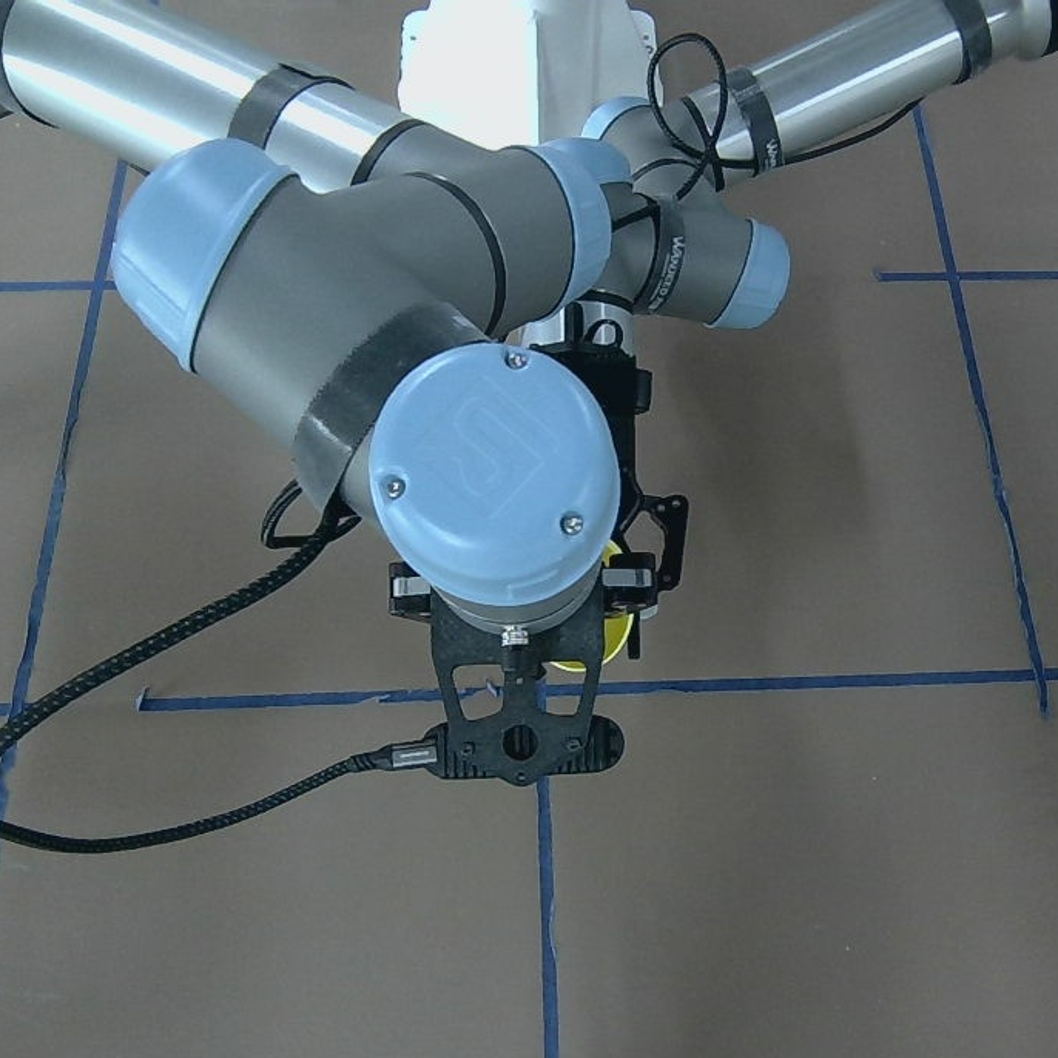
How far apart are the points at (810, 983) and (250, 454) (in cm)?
61.7
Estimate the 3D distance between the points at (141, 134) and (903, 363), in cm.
68.3
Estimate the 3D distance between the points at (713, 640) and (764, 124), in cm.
39.5
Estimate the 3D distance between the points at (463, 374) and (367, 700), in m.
0.549
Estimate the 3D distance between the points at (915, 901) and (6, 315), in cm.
91.9
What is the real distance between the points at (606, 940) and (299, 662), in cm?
31.8
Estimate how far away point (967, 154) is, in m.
1.082
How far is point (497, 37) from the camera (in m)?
0.933
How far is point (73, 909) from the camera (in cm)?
75.4
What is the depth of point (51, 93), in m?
0.510
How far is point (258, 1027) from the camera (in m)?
0.729
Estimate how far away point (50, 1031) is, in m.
0.723
